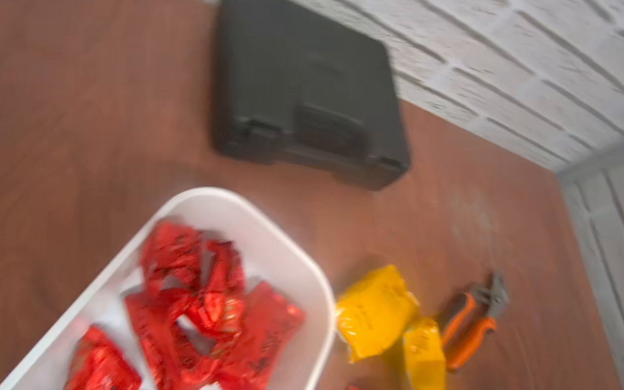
- What's nearer the camera in this picture, the point at <138, 306> or the point at <369, 312>?
- The point at <138, 306>, I think.
- I'd like to know how much farther the point at <526, 255> is than the point at <521, 357> from where the camera is. A rough figure will do.
- The gap is 12 cm.
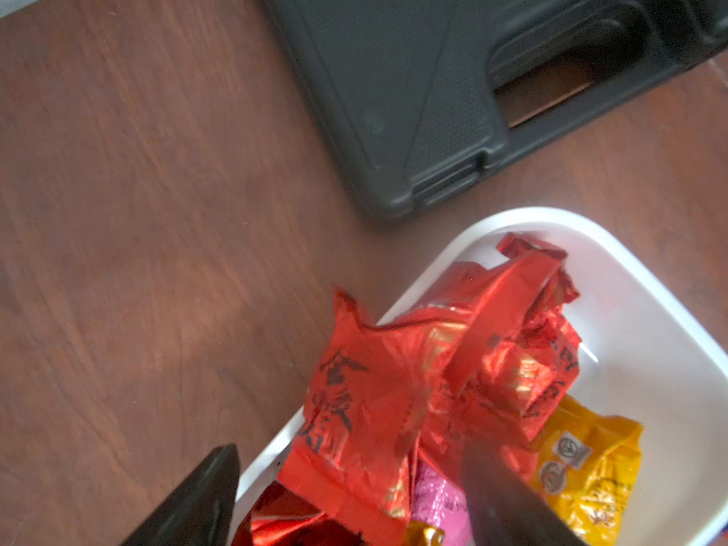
- What's nearer the camera in this picture, the point at <632, 96> or the point at <428, 299>?
- The point at <428, 299>, I think.
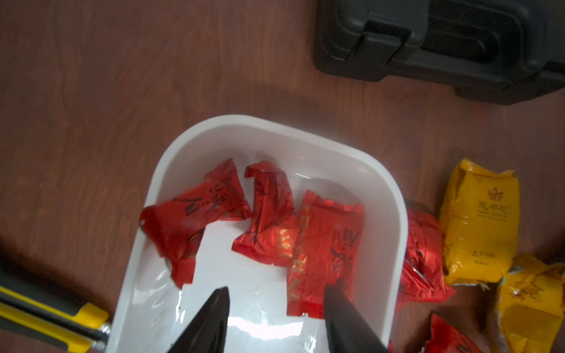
- What's nearer the camera in this picture, the point at <93, 302> or the point at <214, 132>?
- The point at <214, 132>, I think.
